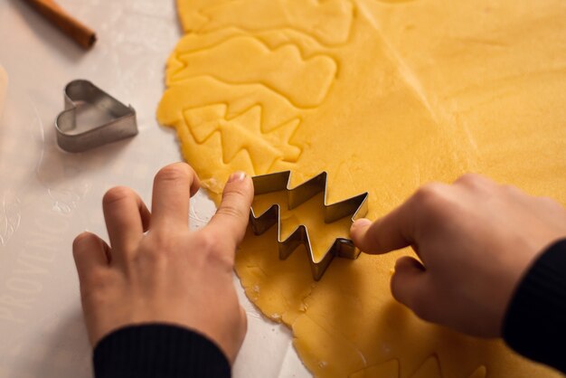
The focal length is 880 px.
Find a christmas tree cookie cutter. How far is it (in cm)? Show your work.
Position in the image: (301, 230)
Edge pixels: (253, 184), (359, 250)
Span in the image = √((359 − 253)² + (250 − 184)²) = 125 px
Real span ≈ 6.4 cm
Depth = focal length × real span / span in the image = 880 × 6.4 / 125 = 45.1 cm
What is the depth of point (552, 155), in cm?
47.4
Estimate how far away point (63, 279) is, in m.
0.454
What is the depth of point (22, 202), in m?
0.481
